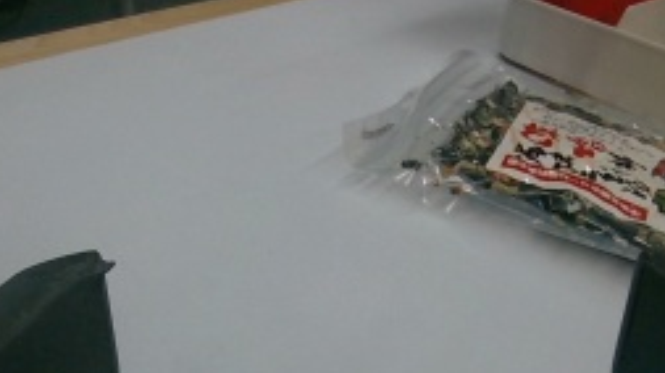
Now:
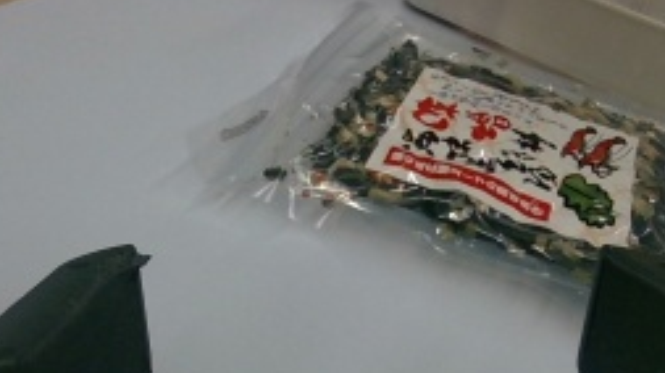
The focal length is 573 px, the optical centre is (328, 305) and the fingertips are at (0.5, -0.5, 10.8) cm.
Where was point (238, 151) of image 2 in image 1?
[375, 148]
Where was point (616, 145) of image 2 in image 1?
out of view
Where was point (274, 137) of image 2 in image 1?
[406, 140]
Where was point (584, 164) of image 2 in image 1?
out of view
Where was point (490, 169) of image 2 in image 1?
[592, 178]
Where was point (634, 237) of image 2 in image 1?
out of view
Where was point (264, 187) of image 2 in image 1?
[402, 174]
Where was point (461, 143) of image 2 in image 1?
[565, 158]
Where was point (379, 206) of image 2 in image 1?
[500, 197]
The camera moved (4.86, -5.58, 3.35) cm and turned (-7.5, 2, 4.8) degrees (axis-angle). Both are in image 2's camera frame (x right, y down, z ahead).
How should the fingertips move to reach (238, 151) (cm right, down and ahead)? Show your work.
Match in image 1: (375, 148)
Lens distortion: small
Without the rotation = (375, 148) rotated by (7.5, -2, -4.8) degrees = (340, 62)
Parallax in x = 340 - 238 = 102 px
Pixels from centre = 340 - 328 = 12 px
Depth = (focal length * move right - pixels from centre * move ahead) / parallax = (573 * 4.86 - 12 * 3.35) / 102 = (2784.78 - 40.2) / 102 = 2744.58 / 102 = 26.9 cm
Right of the camera = (x - centre x) * depth / focal length = (238 - 328) * 26.9 / 573 = -4.2 cm
Down from the camera = (y - centre y) * depth / focal length = (151 - 305) * 26.9 / 573 = -7.2 cm
Offset = (right, down, depth) - fingertips = (-4.2, -7.2, 26.9) - (0.5, -0.5, 10.8) = (-4.7, -6.7, 16.1) cm
Between the fingers? no
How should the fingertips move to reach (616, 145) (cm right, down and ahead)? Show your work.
Match in image 1: out of view, so can't triangulate
Depth ≈ 29.3 cm
Right of the camera = (x - centre x) * depth / focal length = (616 - 328) * 29.3 / 573 = 14.7 cm
Down from the camera = (y - centre y) * depth / focal length = (145 - 305) * 29.3 / 573 = -8.2 cm
Offset = (right, down, depth) - fingertips = (14.7, -8.2, 29.3) - (0.5, -0.5, 10.8) = (14.2, -7.7, 18.5) cm
Between the fingers? no
